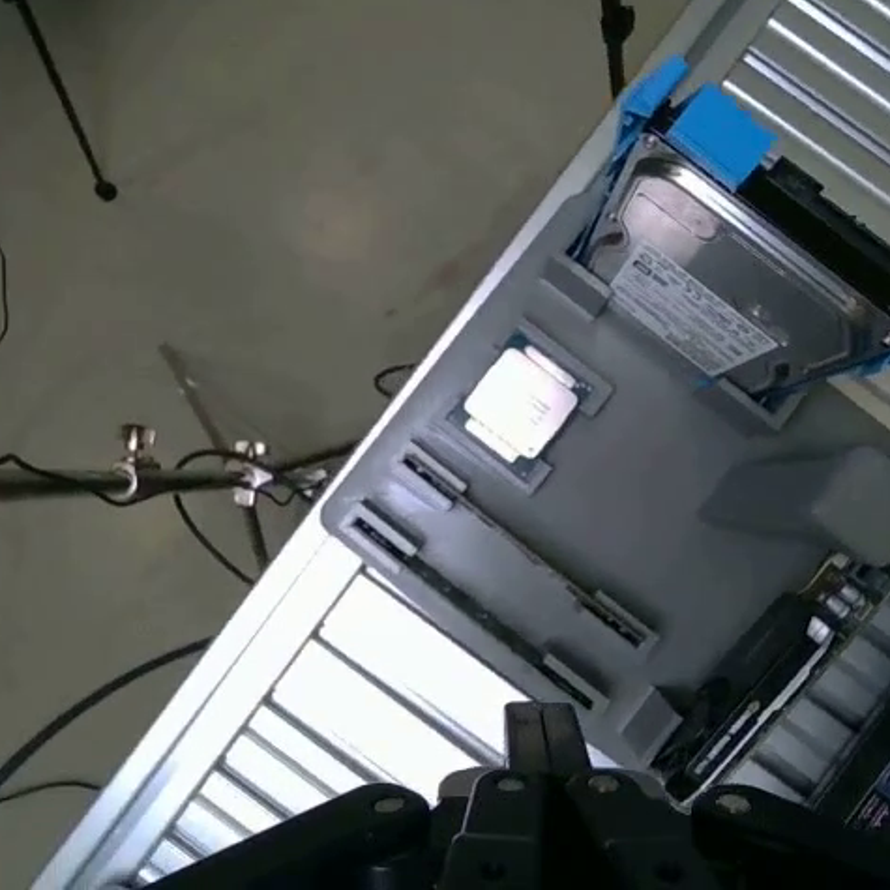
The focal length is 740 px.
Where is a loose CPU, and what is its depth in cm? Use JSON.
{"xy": [525, 398], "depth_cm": 34.3}
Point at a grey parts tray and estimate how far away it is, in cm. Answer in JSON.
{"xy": [709, 497], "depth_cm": 35.4}
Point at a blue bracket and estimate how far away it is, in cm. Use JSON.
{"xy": [720, 135], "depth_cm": 20.7}
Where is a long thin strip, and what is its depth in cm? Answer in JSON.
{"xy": [521, 544], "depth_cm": 35.1}
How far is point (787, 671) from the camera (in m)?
0.28
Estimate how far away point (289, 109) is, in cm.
127.4
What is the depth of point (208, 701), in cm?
36.0
